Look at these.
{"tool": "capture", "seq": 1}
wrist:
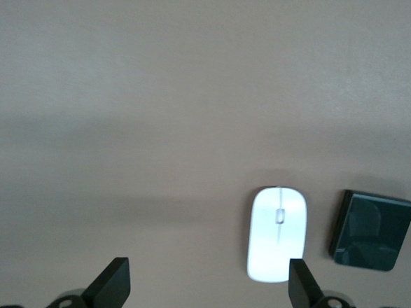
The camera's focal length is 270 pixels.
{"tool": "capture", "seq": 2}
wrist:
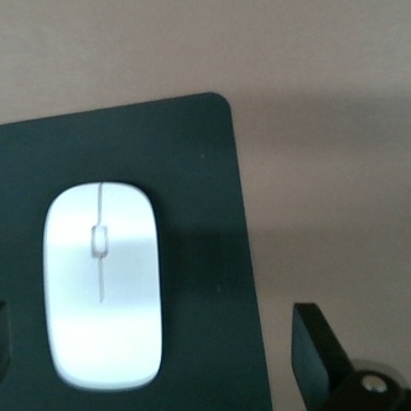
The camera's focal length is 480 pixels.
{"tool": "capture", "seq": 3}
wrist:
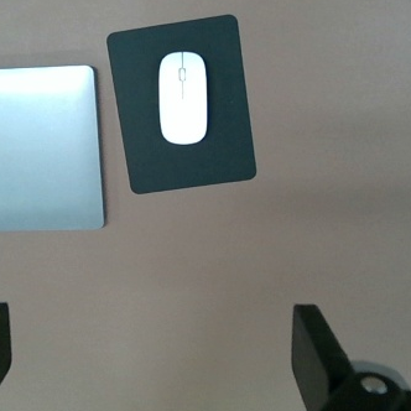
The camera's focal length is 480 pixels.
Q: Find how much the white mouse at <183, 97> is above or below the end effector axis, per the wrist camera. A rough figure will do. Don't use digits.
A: nine centimetres up
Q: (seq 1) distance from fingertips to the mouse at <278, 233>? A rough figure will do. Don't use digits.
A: thirteen centimetres
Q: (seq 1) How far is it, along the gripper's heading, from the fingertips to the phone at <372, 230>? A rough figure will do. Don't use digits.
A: thirteen centimetres
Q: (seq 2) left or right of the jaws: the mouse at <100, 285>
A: left
